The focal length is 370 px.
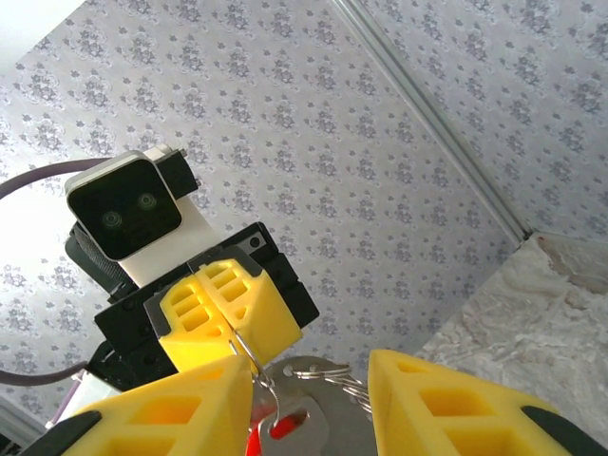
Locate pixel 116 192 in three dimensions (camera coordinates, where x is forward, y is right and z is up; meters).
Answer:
(0.179, -0.092, 0.018)

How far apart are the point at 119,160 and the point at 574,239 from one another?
82.5 centimetres

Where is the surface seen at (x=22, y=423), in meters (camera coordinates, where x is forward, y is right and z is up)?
(0.716, -0.550, -0.379)

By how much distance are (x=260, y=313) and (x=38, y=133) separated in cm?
72.7

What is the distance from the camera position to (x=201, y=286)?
0.166 meters

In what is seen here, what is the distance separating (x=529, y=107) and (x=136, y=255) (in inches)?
24.47

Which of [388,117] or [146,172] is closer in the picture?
[146,172]

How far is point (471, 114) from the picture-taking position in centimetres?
70.6

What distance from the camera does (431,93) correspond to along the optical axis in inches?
29.70

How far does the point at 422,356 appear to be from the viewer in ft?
2.549

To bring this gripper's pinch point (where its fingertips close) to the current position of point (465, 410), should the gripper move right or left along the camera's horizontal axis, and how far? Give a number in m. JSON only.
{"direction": "right", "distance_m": 0.030}

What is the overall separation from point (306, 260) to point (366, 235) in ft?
0.467

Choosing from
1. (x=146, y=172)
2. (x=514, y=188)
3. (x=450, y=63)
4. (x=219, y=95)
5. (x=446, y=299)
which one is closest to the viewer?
(x=146, y=172)

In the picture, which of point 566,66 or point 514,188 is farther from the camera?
point 514,188

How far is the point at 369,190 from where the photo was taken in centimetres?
79.7

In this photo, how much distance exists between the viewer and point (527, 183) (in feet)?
2.410

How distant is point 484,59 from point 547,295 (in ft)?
1.408

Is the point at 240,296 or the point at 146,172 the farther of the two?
the point at 146,172

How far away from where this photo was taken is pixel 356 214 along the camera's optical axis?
79.9 centimetres

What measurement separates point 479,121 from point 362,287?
0.411 m

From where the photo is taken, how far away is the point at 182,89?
0.701 metres

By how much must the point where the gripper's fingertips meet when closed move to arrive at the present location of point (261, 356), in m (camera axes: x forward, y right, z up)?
(0.039, -0.017, -0.011)

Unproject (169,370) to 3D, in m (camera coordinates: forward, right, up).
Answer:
(0.196, -0.072, -0.075)

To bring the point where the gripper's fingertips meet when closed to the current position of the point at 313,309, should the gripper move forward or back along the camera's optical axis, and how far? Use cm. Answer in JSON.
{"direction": "forward", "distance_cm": 12.6}

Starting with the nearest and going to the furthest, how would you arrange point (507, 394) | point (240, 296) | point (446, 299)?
point (507, 394) < point (240, 296) < point (446, 299)

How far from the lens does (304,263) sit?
2.594ft

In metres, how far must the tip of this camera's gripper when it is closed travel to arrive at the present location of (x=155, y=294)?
0.123
